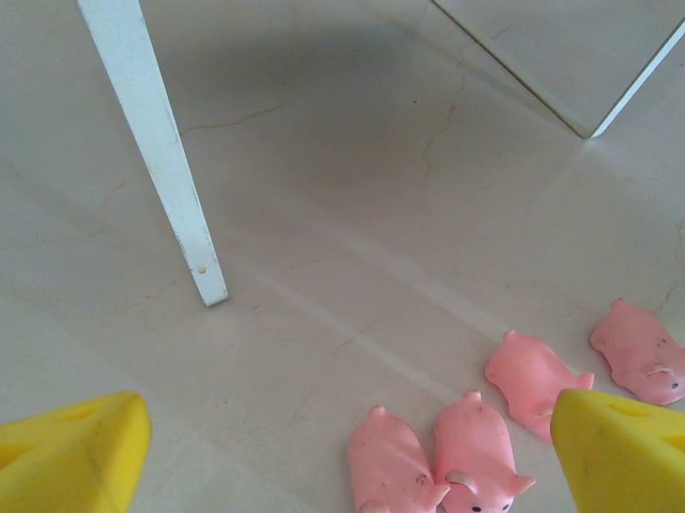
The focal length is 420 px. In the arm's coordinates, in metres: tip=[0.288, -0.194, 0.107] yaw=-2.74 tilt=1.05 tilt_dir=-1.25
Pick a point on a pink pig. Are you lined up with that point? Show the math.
Pink pig: pixel (531, 376)
Spot straight below the gripper: (318, 469)
Offset right in the image ≈ 0.087 m
Offset up in the image ≈ 0.034 m
Image right, in the arm's axes = (cos(yaw), sin(yaw)) = (cos(-2.74), sin(-2.74)) = (-0.920, -0.391)
Image up, in the arm's axes = (-sin(yaw), cos(yaw)) = (0.391, -0.920)
Move = offset right × image right + offset up × image up = 0.087 × (-0.920, -0.391) + 0.034 × (0.391, -0.920) = (-0.067, -0.065) m
New position = tip + move = (0.288, -0.194) + (-0.067, -0.065) = (0.221, -0.259) m
Distance to move = √((-0.067)² + (-0.065)²) = 0.093 m
Lined up (within 0.02 m)? 0.093 ≥ 0.02, so no
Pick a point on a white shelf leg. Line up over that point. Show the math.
White shelf leg: pixel (115, 24)
Spot straight below the gripper: (318, 469)
Offset right in the image ≈ -0.056 m
Offset up in the image ≈ 0.068 m
Image right, in the arm's axes = (cos(yaw), sin(yaw)) = (cos(-2.74), sin(-2.74)) = (-0.920, -0.391)
Image up, in the arm's axes = (-sin(yaw), cos(yaw)) = (0.391, -0.920)
Move = offset right × image right + offset up × image up = -0.056 × (-0.920, -0.391) + 0.068 × (0.391, -0.920) = (0.078, -0.041) m
New position = tip + move = (0.288, -0.194) + (0.078, -0.041) = (0.366, -0.235) m
Distance to move = √(0.078² + (-0.041)²) = 0.088 m
Lined up before moving (within 0.02 m)? 0.088 ≥ 0.02, so no
